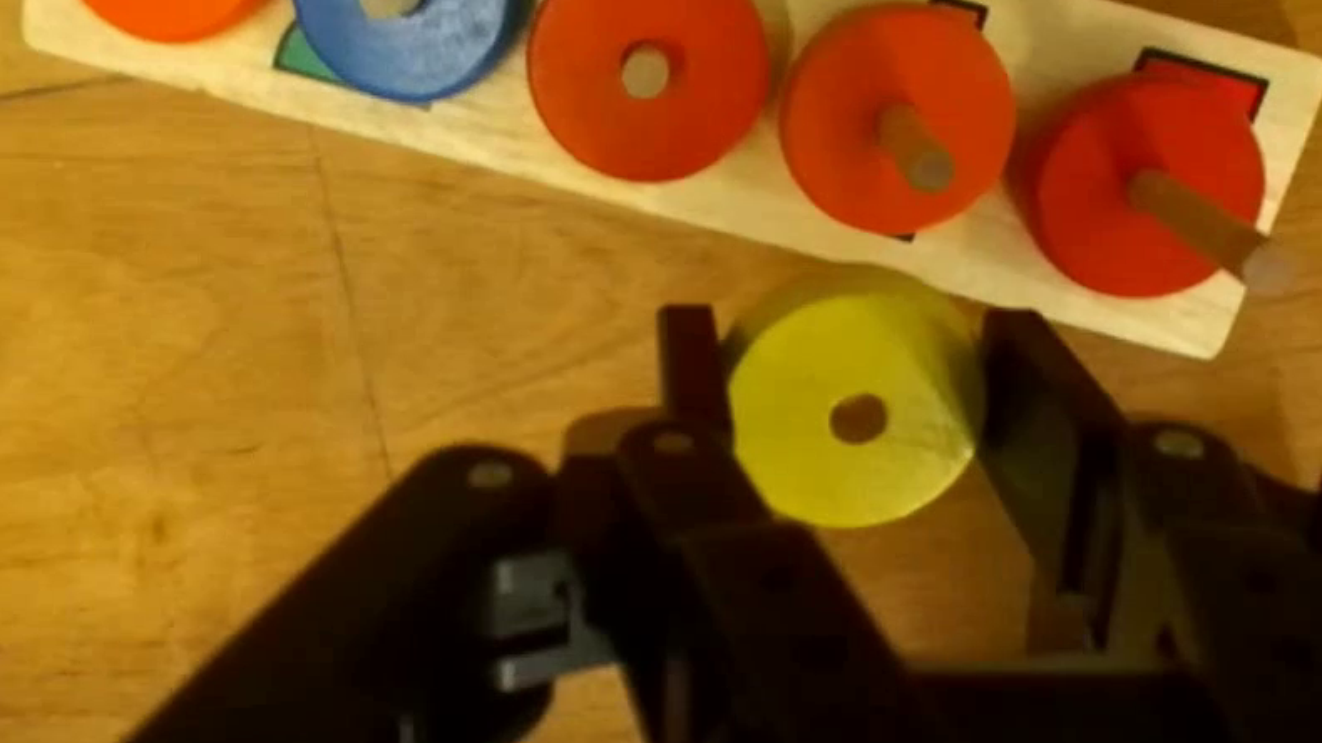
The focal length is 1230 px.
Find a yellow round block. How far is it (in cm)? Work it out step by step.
Pixel: (854, 347)
Endpoints: (845, 271), (869, 524)
Size in pixels = sqrt((869 - 845)**2 + (524 - 271)**2) = 254 px
Real size ~ 3.4 cm
Distance from the camera = focal length * real size / size in pixels = 1230 * 3.4 / 254 = 16.5 cm
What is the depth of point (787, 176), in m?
0.21
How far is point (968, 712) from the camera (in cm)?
8.9
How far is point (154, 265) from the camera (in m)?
0.23
